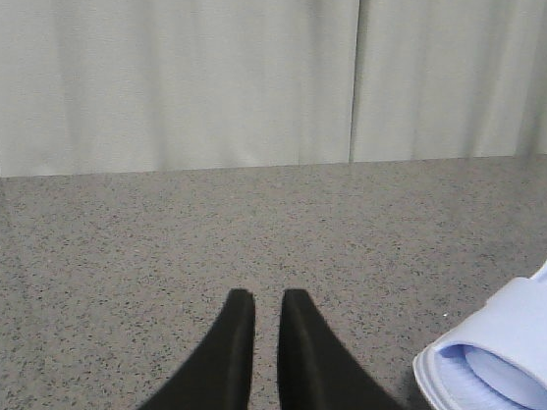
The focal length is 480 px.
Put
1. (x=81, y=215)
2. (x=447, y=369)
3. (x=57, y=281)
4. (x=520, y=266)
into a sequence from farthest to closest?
(x=81, y=215), (x=520, y=266), (x=57, y=281), (x=447, y=369)

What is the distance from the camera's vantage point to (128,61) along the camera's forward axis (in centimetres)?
53.7

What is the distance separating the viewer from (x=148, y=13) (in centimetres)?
53.5

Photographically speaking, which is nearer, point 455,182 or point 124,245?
point 124,245

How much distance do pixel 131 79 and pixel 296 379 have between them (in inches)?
20.46

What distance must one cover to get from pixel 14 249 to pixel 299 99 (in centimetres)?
36.2

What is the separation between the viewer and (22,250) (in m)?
0.433

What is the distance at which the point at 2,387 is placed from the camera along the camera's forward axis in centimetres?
30.0

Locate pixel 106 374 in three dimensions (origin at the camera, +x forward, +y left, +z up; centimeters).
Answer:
(31.3, 10.6, -10.7)

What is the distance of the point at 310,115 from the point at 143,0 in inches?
9.46

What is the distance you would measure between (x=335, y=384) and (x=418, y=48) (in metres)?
0.605

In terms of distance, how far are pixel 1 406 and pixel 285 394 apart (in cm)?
25.9

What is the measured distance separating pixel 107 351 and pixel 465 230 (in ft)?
1.180

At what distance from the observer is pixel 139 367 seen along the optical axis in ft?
1.046

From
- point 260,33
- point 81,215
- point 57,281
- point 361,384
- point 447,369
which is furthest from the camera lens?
point 260,33

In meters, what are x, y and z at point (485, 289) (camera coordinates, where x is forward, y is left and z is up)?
(0.411, -0.177, -0.070)

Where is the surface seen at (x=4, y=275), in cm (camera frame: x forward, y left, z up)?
(40.0, 22.0, -5.7)

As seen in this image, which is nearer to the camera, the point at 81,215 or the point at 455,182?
the point at 81,215

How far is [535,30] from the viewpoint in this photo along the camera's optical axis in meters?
0.629

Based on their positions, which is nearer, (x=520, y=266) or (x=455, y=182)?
(x=520, y=266)

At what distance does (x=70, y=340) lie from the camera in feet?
1.108

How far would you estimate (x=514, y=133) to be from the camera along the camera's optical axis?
0.699 meters

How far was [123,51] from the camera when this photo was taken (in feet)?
1.739
